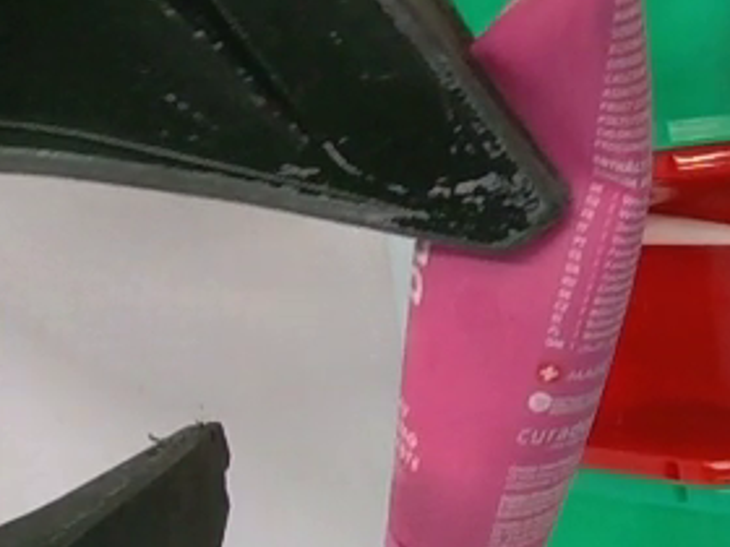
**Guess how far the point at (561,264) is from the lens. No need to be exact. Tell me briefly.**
0.15 m or so.

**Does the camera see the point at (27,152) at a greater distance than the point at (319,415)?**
No

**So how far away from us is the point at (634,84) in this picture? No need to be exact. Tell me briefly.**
The point at (634,84) sits about 0.13 m away.

